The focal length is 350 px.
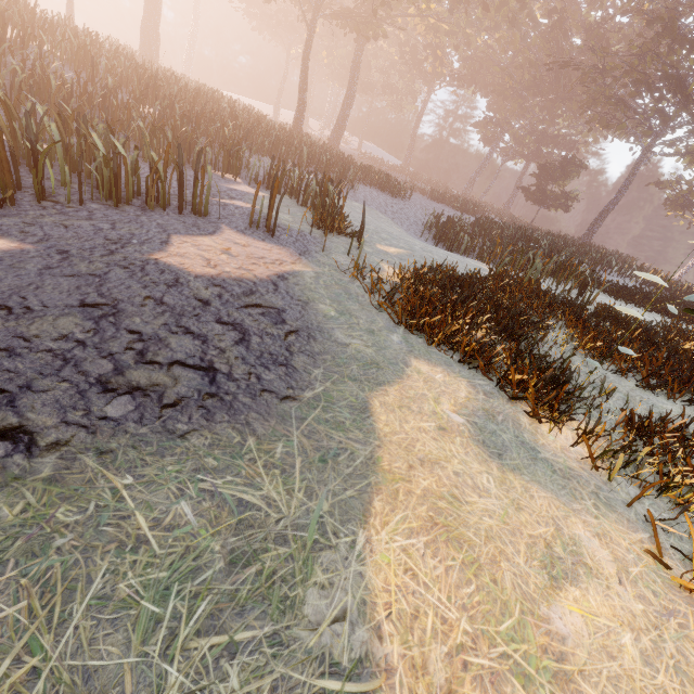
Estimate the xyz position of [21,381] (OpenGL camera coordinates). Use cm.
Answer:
(-222, -23, -237)

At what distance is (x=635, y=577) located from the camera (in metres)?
2.51

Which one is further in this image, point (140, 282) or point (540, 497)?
point (140, 282)

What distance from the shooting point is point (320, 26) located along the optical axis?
47219mm

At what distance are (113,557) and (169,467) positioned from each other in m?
0.55

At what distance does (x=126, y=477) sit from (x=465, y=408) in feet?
10.2

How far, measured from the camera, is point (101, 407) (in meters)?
2.38

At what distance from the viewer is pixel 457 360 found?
473 cm

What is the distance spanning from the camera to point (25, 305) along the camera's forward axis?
306cm

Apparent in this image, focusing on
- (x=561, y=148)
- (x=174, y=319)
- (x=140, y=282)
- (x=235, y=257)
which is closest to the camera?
(x=174, y=319)

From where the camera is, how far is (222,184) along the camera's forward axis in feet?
34.2

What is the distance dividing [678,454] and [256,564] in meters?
4.82

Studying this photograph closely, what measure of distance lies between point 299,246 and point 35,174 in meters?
4.10

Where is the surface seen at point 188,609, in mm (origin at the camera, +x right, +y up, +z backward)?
(-720, -1192, -1573)

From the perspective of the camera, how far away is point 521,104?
4478cm

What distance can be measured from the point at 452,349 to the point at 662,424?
289 centimetres

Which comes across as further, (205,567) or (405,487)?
(405,487)

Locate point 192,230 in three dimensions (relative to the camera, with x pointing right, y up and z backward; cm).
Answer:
(-270, 204, -606)

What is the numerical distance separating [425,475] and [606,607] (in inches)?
52.4

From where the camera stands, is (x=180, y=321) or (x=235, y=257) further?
(x=235, y=257)

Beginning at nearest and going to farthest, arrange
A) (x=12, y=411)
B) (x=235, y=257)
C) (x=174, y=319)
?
(x=12, y=411) < (x=174, y=319) < (x=235, y=257)

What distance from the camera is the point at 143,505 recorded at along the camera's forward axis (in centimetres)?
190

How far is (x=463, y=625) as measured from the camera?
1860mm
